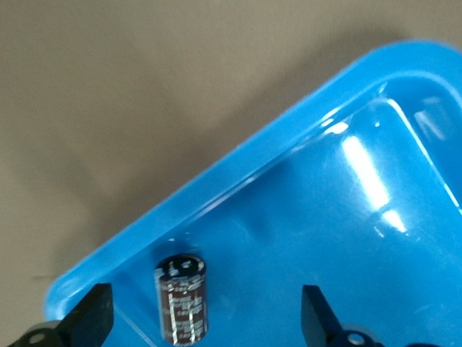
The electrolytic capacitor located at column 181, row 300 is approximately 2.7 cm in width.
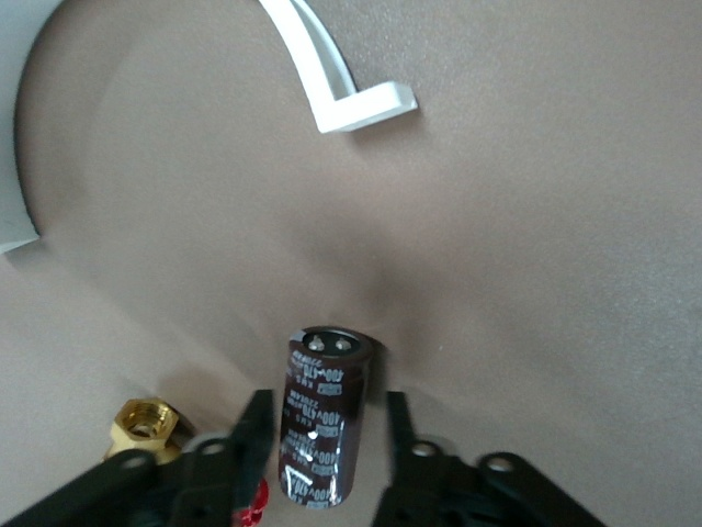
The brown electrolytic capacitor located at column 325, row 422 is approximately 2.9 cm in width.
